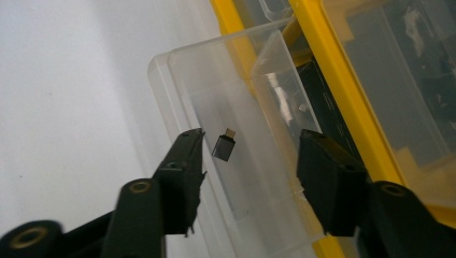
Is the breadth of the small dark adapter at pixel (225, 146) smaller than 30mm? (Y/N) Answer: Y.
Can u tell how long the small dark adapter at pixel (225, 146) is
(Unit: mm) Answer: Around 26mm.
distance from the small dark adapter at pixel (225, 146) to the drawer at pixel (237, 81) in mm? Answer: Around 78mm.
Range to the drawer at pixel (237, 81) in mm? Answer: Around 236mm.
